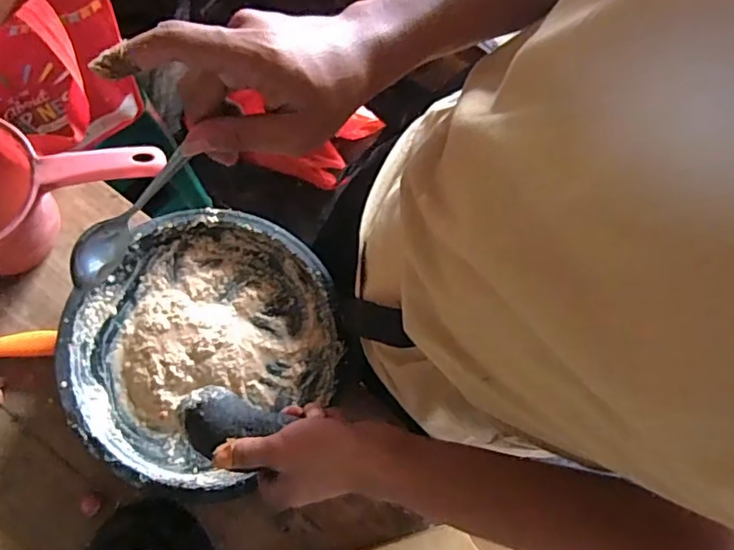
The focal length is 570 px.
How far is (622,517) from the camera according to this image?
0.366m

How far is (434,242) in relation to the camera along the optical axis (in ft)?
1.148

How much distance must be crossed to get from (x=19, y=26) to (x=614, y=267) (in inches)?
23.17

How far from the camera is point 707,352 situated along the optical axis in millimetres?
213

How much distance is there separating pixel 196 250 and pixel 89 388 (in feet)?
0.590

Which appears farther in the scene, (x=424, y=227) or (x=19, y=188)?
(x=19, y=188)

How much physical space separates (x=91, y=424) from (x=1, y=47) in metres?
0.392

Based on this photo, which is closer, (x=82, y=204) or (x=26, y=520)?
(x=26, y=520)

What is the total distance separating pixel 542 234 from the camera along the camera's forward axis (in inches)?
10.82

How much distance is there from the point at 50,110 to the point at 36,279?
0.223m

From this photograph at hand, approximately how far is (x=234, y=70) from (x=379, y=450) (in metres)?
0.257

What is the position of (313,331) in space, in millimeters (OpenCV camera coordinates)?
(-59, 60, 596)

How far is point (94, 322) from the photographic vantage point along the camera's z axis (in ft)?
1.807

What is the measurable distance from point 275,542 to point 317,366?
185mm

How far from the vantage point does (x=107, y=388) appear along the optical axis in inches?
21.40

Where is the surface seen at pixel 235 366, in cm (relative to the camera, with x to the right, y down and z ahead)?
(-13.8, 9.5, 56.9)

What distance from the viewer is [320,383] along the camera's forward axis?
1.896ft

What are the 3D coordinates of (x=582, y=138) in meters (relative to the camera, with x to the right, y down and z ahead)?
(0.088, -0.057, 0.257)

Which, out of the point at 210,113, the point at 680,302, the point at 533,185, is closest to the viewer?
the point at 680,302

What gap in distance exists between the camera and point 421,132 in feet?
1.692

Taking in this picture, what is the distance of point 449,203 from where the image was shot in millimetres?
338

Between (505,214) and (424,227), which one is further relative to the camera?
(424,227)

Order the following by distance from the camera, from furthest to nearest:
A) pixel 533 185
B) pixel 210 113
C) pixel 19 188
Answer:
1. pixel 19 188
2. pixel 210 113
3. pixel 533 185
